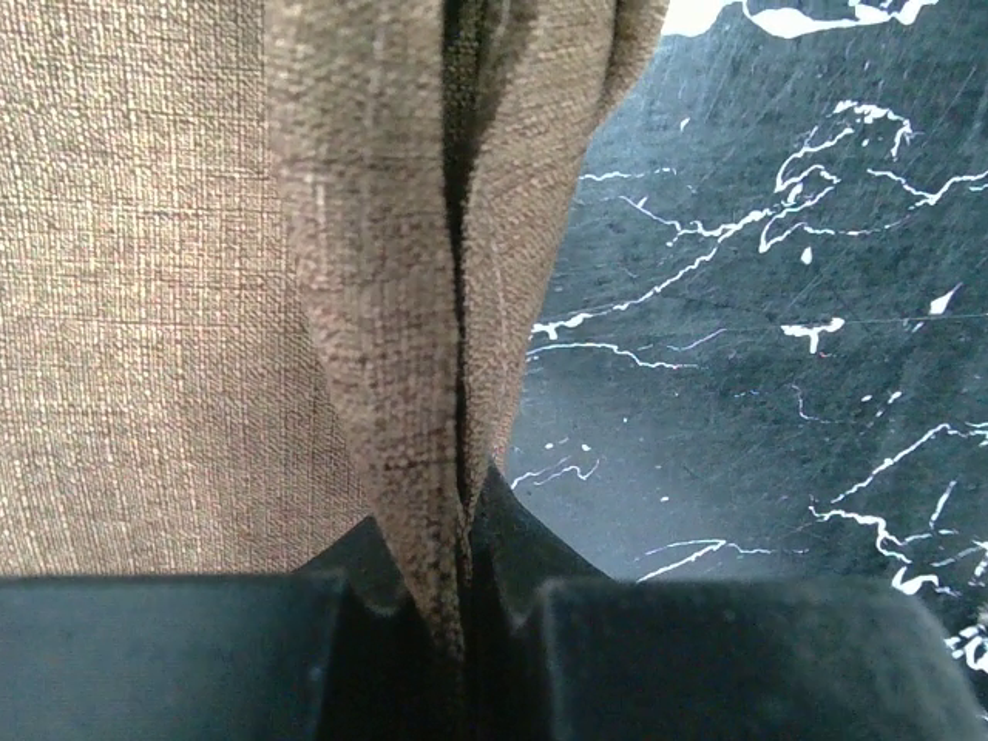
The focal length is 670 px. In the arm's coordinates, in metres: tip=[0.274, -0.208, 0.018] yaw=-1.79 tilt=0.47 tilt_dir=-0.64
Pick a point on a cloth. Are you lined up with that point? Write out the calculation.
Cloth: pixel (196, 212)
Going straight down, the gripper lands at: (456, 449)
Offset right in the picture ≈ -0.045 m
Offset up in the picture ≈ 0.056 m
Picture right, in the arm's axes = (cos(yaw), sin(yaw)) = (cos(-1.79), sin(-1.79)) = (-0.217, -0.976)
Picture up, in the arm's axes = (-sin(yaw), cos(yaw)) = (0.976, -0.217)
Move = offset right × picture right + offset up × picture up = -0.045 × (-0.217, -0.976) + 0.056 × (0.976, -0.217) = (0.064, 0.032) m
Goal = tip + move = (0.274, -0.208) + (0.064, 0.032) = (0.338, -0.176) m
Distance to move = √(0.064² + 0.032²) = 0.072 m
Lined up (within 0.02 m)? 0.072 ≥ 0.02, so no
